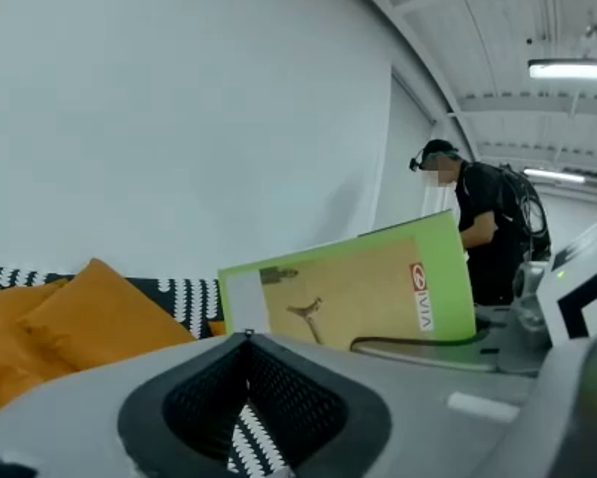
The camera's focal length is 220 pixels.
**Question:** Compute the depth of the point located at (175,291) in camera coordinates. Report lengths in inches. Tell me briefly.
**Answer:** The depth is 30.8 in.

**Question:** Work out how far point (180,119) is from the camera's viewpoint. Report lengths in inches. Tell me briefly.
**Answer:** It's 27.7 in away.

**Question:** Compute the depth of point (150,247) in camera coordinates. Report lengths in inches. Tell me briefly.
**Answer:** About 28.8 in.

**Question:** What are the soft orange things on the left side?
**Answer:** They look like orange cushions.

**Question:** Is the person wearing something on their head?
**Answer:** Yes, a dark cap with gear attached.

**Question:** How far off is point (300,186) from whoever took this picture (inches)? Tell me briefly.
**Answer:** Point (300,186) sits about 46.0 in away.

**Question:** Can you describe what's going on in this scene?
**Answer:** A person in dark clothes and a cap, with gear on their head and a pack on their back, stands at the right in a white-walled room. In front of them is a green-edged box or panel with a picture on it, and orange cushions rest on a black-and-white patterned fabric at the left. Part of the gripper fills the bottom of the view.

